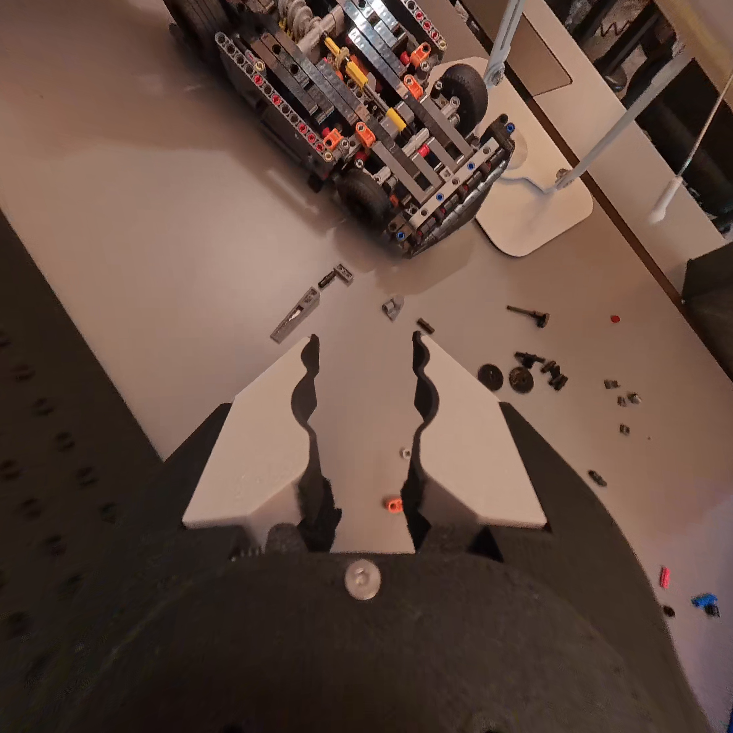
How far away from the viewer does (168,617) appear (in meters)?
0.045

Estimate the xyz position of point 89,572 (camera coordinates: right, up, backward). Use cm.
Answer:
(-13.3, -9.9, -14.8)

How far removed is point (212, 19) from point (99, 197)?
0.137 m

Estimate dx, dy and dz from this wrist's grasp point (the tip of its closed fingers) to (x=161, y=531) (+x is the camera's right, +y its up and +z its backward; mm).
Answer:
(-40, -47, 93)

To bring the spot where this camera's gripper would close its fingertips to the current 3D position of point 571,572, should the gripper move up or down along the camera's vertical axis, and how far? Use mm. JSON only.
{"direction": "down", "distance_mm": 51}

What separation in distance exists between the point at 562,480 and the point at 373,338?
0.183 meters

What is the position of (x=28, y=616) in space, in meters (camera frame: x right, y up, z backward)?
(-0.152, -0.113, -0.139)

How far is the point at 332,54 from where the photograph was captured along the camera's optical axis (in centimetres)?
21.8

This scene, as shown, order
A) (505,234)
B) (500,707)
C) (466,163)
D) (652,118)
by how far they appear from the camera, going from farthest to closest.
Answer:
(652,118), (505,234), (466,163), (500,707)

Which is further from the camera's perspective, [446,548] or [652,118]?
[652,118]

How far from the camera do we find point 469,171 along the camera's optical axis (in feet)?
0.730

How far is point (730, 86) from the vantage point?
16.7 centimetres

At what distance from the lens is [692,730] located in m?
0.039

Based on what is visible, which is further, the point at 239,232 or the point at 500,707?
the point at 239,232

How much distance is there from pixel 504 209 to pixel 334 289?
204 mm

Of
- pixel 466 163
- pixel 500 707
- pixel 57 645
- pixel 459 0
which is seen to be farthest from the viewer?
pixel 459 0

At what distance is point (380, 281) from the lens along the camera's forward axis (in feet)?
0.839

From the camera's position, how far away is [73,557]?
0.484ft

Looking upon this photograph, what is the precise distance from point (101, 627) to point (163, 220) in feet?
0.810

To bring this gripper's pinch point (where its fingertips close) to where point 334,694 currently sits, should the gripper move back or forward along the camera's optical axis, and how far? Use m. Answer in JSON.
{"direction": "back", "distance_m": 0.114}

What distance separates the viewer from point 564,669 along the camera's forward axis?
0.134 ft

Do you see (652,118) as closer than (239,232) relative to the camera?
No

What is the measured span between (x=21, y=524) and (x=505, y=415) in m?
0.219

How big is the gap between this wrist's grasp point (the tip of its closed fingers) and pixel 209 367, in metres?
0.118

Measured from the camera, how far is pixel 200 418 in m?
0.196

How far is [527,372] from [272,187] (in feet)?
0.870

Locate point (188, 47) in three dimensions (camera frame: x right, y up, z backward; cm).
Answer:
(-14.9, 26.7, -25.8)
